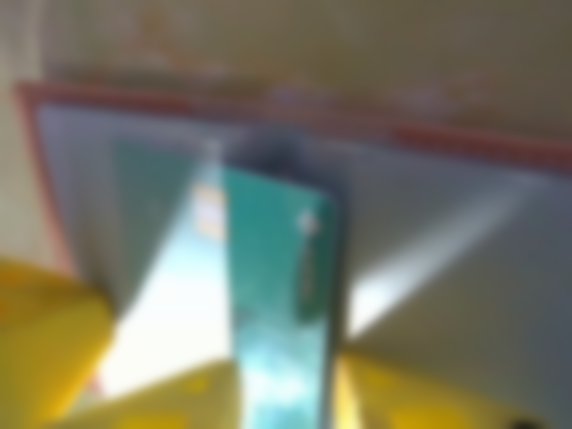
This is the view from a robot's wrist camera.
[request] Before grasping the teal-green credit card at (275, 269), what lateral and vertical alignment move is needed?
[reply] Left: 0.2 cm; up: 2.3 cm.
